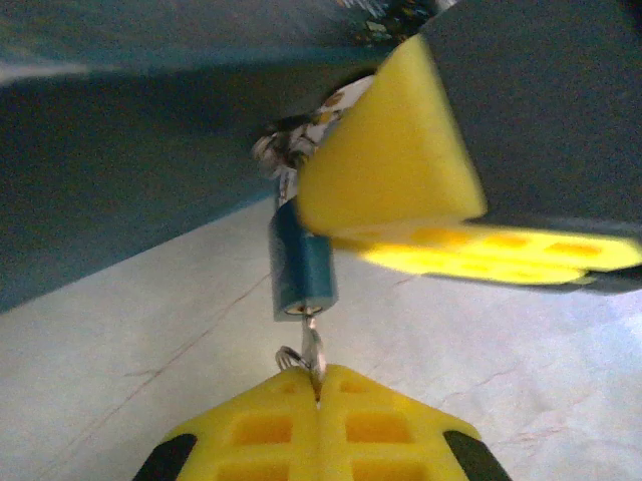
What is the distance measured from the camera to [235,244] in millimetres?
130

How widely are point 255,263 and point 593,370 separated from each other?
25.3 centimetres

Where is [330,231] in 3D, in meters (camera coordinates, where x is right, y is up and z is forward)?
(0.003, 0.002, 0.079)

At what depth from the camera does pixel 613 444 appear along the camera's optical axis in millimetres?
228

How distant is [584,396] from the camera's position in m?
0.233

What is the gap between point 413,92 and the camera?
0.205 feet

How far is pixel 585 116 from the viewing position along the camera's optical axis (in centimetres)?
5.6

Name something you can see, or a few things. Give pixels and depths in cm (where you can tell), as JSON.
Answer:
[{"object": "tin", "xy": [121, 131]}, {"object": "padlock", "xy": [302, 263], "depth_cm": 8.6}, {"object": "desk", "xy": [141, 351], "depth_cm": 9.8}]

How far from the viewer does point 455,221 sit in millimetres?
61

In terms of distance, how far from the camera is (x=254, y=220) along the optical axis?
0.139 metres

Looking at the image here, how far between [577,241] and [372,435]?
0.049 meters

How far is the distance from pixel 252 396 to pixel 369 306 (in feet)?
0.284

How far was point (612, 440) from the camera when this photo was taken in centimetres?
22.9

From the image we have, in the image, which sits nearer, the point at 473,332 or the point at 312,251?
the point at 312,251

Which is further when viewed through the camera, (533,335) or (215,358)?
(533,335)

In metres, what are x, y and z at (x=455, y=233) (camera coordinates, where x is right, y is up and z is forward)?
(0.024, 0.001, 0.067)

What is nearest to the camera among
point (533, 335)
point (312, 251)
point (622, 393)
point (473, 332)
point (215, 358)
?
point (312, 251)

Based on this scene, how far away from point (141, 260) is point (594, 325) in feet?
1.076
